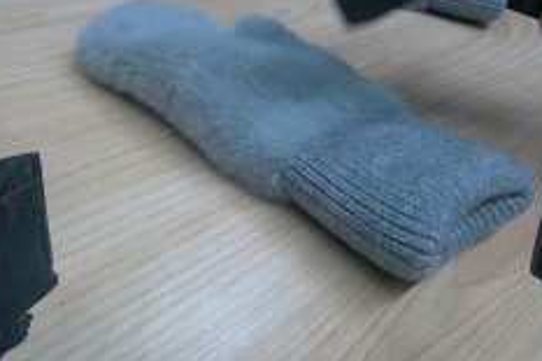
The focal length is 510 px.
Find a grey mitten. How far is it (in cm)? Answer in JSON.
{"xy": [308, 133], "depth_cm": 20.3}
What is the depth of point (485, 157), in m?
0.187
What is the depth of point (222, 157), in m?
0.210
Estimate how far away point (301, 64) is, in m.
0.238
